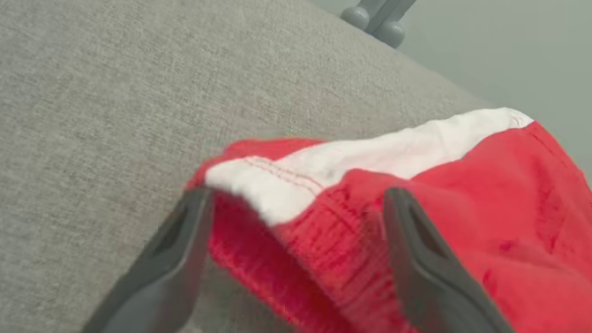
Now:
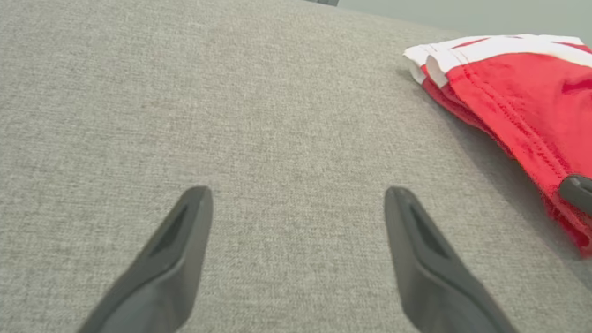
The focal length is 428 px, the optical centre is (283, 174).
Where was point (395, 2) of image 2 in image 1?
[463, 38]
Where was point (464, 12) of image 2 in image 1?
[528, 74]
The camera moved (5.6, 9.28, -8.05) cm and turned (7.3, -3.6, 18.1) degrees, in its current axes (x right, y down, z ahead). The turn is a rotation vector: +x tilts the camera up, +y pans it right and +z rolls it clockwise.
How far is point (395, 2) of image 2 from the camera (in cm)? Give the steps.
In image 1: (463, 38)
Lens distortion: small
With the camera's turn undone = (463, 38) rotated by (-7.3, 3.6, -18.1) degrees = (445, 41)
Shift in x = 445 - 395 = 50 px
Pixels from centre = 445 - 283 = 162 px
Depth = (focal length * move right - pixels from centre * move ahead) / shift = (428 * 5.6 - 162 * (-8.05)) / 50 = (2396.8 - (-1304.1)) / 50 = 3700.9 / 50 = 74.0 cm
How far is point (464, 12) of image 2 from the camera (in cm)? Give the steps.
In image 1: (528, 74)
Lens distortion: small
With the camera's turn undone = (528, 74) rotated by (-7.3, 3.6, -18.1) degrees = (520, 52)
Shift in x = 520 - 464 = 56 px
Pixels from centre = 520 - 283 = 237 px
Depth = (focal length * move right - pixels from centre * move ahead) / shift = (428 * 5.6 - 237 * (-8.05)) / 56 = (2396.8 - (-1907.85)) / 56 = 4304.65 / 56 = 76.9 cm
